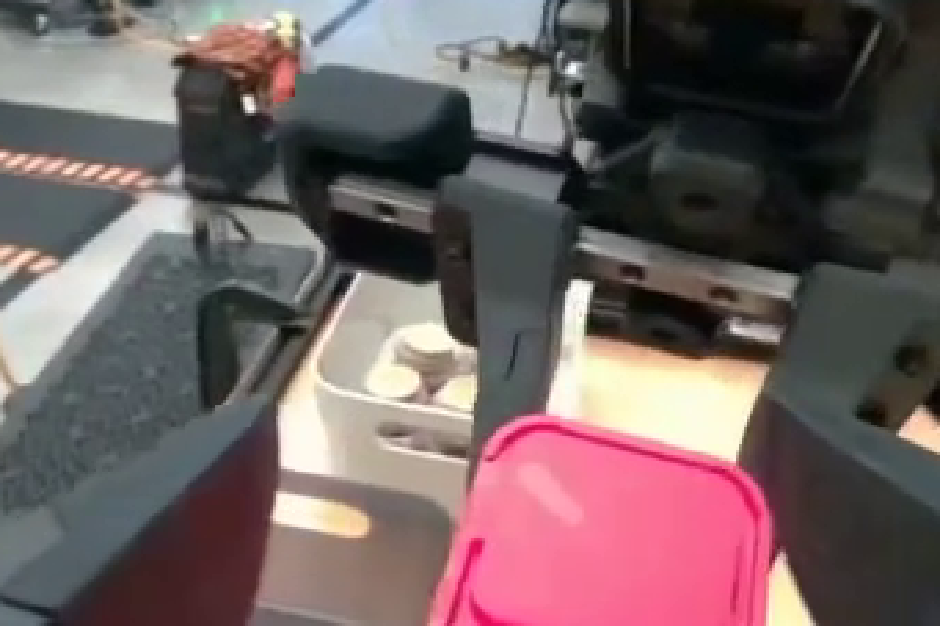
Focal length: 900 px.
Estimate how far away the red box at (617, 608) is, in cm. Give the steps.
Real size: about 4.8 cm
Edges: (435, 595), (765, 619)
Apparent size = sqrt((765 - 435)^2 + (619 - 595)^2) = 331 px
Distance from the camera = focal length * real size / apparent size = 900 * 4.8 / 331 = 13.1 cm
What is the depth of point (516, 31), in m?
4.20
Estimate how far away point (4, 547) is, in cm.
6.7
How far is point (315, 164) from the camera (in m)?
0.21
